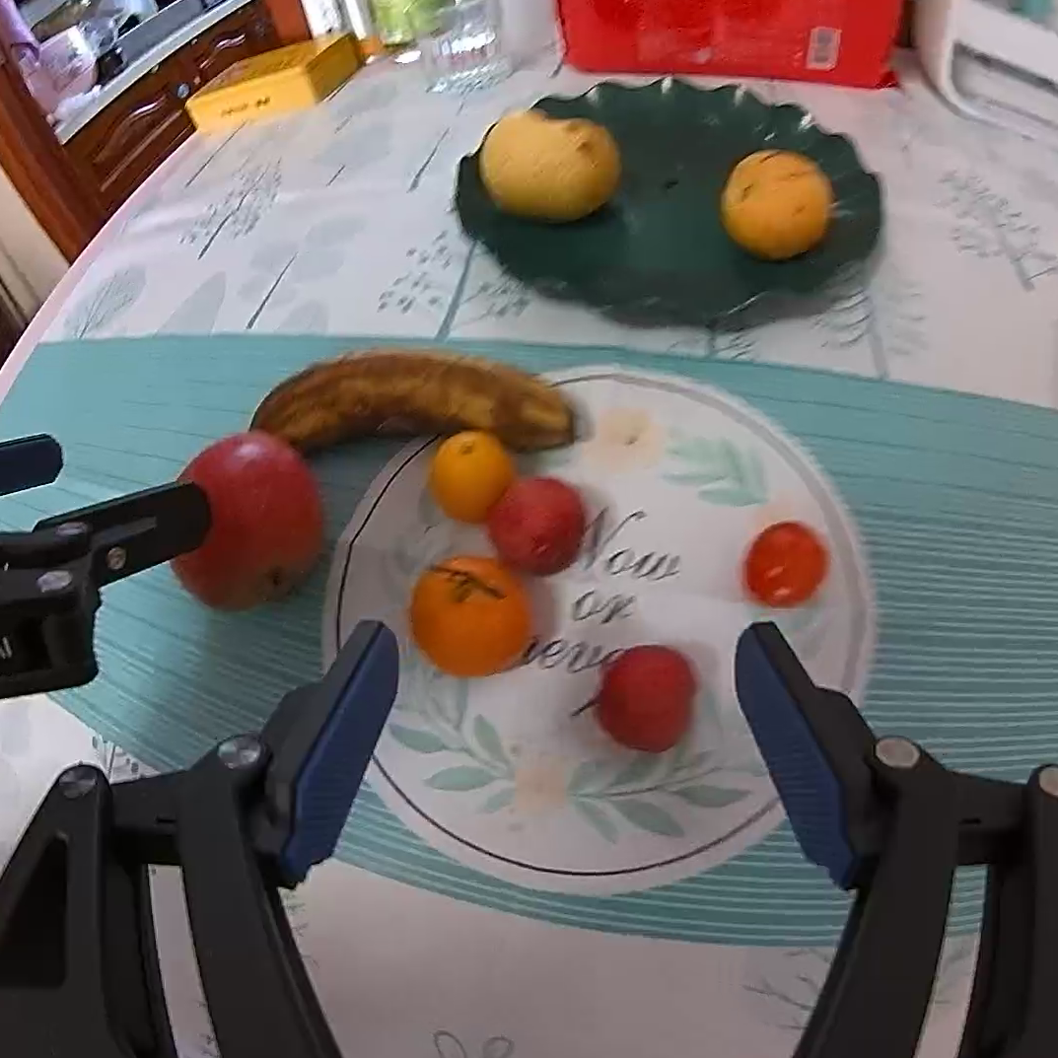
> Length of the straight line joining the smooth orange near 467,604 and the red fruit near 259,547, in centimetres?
Around 7.5 centimetres.
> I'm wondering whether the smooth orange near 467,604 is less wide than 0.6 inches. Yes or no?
no
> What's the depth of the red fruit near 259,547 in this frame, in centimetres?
Roughly 18.4 centimetres.
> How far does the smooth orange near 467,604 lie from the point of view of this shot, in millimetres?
The smooth orange near 467,604 sits about 178 millimetres away.
